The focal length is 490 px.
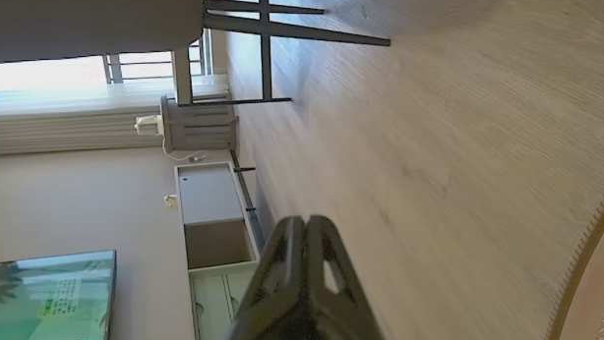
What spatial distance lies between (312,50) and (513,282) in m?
1.142

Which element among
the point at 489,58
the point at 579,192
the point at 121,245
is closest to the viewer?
the point at 579,192

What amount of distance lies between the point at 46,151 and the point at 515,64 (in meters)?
3.949

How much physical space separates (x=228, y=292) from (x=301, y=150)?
0.719 m

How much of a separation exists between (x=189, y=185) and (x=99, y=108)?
4.875ft

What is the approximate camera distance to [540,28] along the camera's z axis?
2.057 feet

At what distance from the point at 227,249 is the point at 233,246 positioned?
0.034 meters

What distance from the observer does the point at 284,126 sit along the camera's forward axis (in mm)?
2249

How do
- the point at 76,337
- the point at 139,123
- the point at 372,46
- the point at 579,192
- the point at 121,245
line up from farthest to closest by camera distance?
the point at 139,123
the point at 121,245
the point at 76,337
the point at 372,46
the point at 579,192

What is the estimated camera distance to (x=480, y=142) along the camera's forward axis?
790 mm

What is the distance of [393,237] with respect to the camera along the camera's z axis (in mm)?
1180

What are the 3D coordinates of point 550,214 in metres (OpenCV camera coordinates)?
(0.333, 0.060, 0.650)

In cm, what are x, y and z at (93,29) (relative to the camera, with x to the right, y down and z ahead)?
(-38.2, -25.8, 87.7)

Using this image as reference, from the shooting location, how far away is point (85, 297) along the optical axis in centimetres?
248.3

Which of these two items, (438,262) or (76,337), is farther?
(76,337)

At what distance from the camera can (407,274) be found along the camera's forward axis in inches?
44.19

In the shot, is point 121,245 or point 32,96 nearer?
point 121,245

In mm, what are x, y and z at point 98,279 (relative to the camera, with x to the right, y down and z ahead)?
(-1078, 581, 2592)

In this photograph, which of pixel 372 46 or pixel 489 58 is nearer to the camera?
pixel 489 58

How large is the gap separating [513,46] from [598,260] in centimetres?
37.8

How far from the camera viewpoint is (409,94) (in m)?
1.012

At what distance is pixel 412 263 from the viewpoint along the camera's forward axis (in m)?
1.095

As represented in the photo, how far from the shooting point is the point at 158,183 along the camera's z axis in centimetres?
351.8
